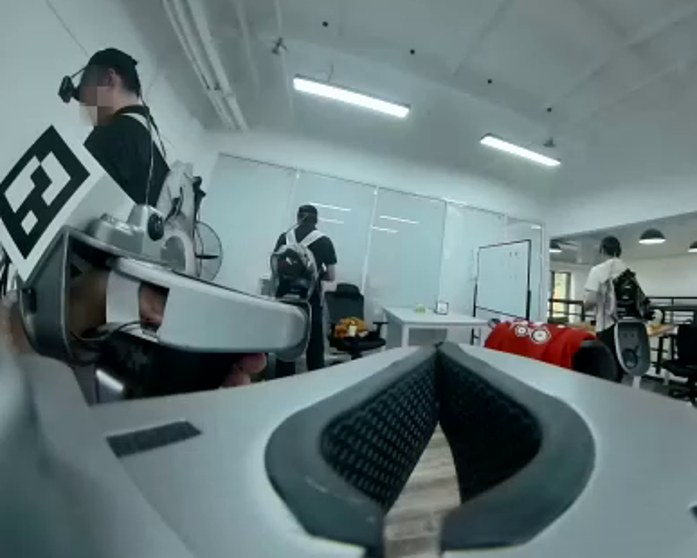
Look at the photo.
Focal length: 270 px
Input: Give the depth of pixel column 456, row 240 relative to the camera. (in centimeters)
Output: 397.2 centimeters
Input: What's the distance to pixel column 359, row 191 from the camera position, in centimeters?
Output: 379.3 centimeters
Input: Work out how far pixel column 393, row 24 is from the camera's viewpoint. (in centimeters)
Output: 214.7 centimeters
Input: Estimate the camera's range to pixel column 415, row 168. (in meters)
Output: 3.845 meters
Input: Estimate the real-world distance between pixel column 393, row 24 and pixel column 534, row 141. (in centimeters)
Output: 295.0 centimeters
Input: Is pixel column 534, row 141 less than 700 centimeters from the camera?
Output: yes
